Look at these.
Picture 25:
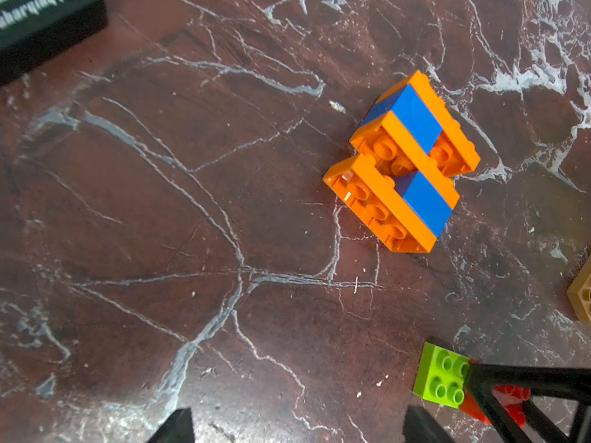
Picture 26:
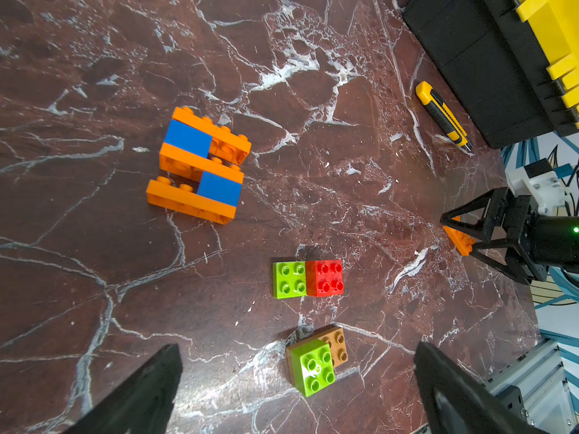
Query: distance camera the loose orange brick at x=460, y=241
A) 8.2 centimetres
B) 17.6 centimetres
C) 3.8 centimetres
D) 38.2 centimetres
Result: D
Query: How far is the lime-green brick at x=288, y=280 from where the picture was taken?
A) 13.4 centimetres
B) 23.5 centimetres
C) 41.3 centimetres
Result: B
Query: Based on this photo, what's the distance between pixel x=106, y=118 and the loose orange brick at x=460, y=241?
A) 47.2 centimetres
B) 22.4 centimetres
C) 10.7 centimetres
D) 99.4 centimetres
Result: A
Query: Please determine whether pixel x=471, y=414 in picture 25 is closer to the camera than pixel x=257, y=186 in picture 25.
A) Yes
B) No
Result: B
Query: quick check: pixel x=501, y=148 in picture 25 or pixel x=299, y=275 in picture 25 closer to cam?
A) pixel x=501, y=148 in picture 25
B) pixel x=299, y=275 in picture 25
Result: B
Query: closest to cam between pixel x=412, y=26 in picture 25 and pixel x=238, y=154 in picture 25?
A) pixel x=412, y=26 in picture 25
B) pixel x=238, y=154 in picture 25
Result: B
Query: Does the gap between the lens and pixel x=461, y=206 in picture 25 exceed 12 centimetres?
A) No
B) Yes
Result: B
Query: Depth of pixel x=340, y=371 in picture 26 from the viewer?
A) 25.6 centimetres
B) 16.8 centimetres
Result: A
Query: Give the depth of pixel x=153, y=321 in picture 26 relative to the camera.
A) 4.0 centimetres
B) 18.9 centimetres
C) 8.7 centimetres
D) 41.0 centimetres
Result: B
